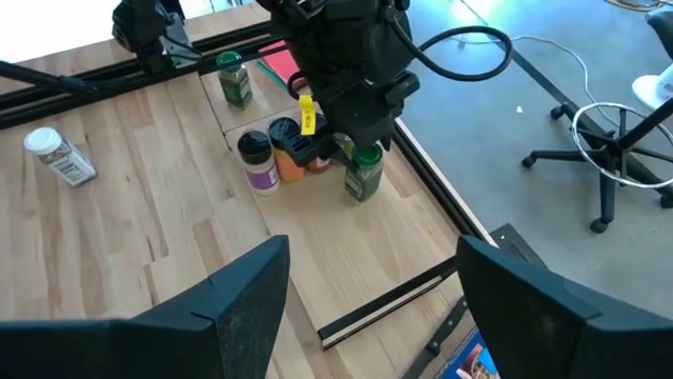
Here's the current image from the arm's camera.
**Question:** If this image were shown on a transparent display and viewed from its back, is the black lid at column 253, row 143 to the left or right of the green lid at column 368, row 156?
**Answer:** right

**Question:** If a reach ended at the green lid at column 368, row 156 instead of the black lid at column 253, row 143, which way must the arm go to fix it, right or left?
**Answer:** left

